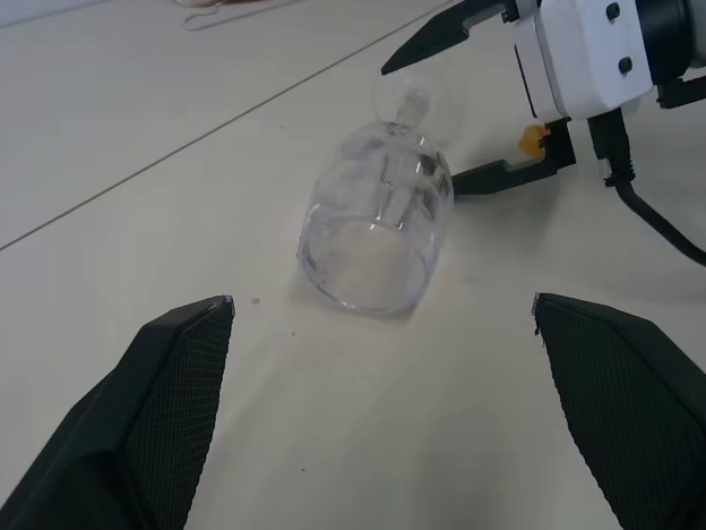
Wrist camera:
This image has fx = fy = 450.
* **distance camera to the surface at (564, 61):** 16cm
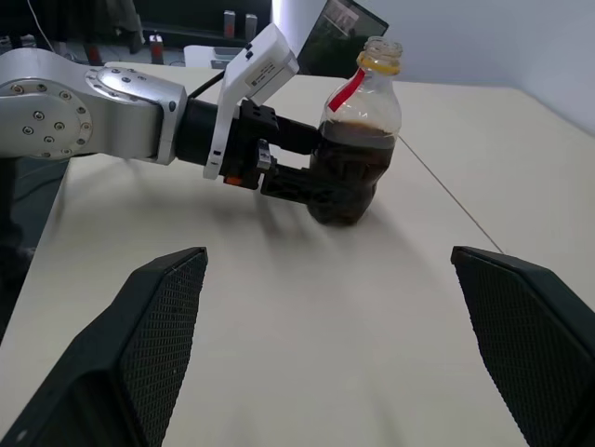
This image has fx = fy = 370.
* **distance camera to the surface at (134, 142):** 27cm
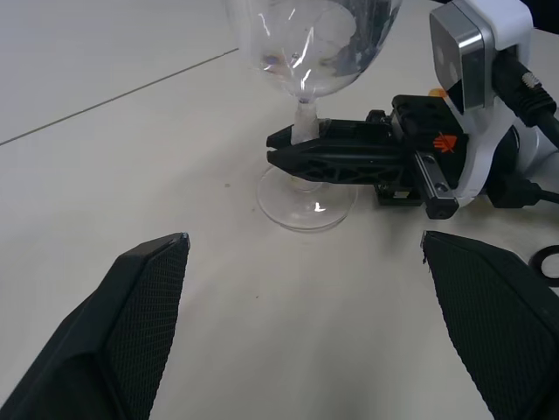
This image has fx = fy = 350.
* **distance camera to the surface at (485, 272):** 7cm
